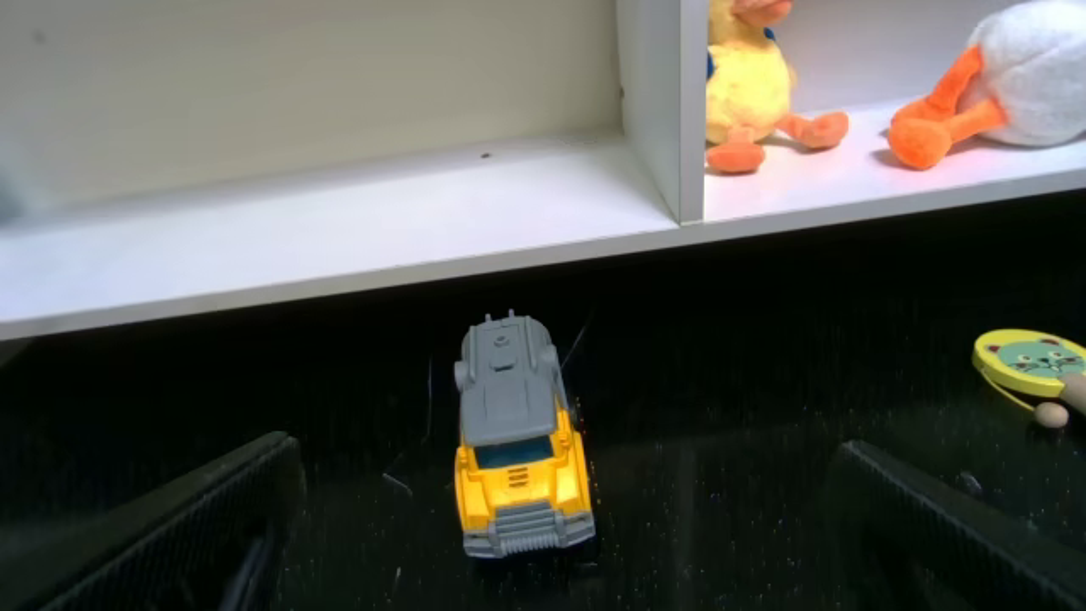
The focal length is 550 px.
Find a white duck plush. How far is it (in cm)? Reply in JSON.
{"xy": [1008, 95], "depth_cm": 28.5}
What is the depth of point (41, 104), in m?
0.427
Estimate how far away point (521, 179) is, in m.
0.382
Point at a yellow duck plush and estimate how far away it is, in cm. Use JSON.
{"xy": [752, 82], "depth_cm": 33.2}
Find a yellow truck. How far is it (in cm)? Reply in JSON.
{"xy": [521, 469], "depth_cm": 23.1}
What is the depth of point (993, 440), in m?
0.274
